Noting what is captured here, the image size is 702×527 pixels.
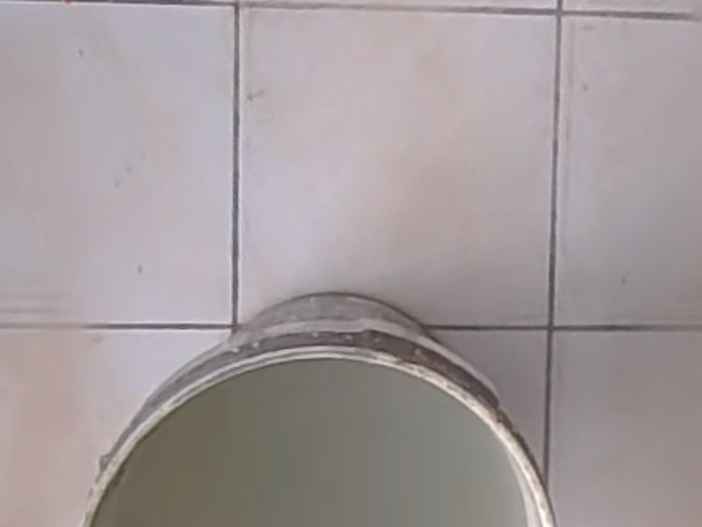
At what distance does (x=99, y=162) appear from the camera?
0.900 meters

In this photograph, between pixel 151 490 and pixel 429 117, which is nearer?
pixel 151 490

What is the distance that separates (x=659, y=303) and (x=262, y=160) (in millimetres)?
416

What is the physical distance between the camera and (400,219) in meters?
0.908

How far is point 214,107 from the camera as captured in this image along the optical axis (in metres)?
0.893

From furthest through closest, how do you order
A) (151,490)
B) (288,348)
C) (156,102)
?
(156,102) > (151,490) > (288,348)

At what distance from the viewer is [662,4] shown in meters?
0.895

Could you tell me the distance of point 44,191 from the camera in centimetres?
90.9

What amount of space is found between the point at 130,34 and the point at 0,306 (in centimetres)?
28.7

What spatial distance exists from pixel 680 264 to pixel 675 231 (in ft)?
0.108

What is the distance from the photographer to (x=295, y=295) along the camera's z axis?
910mm

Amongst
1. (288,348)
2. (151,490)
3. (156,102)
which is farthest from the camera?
(156,102)

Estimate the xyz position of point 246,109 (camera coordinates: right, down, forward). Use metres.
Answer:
(-0.098, -0.146, 0.894)

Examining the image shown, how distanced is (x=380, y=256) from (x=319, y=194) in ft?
0.272

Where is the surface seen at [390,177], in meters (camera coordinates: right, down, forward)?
(0.038, -0.084, 0.906)

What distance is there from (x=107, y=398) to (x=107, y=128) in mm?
258

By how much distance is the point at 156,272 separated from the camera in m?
0.922

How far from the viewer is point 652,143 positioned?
2.994 feet

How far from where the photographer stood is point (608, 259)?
0.925 metres

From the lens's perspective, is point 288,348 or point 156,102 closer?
point 288,348

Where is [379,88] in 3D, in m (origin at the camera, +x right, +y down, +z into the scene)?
(0.027, -0.168, 0.898)

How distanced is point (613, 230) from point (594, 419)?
0.631ft

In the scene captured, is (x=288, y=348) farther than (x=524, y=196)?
No
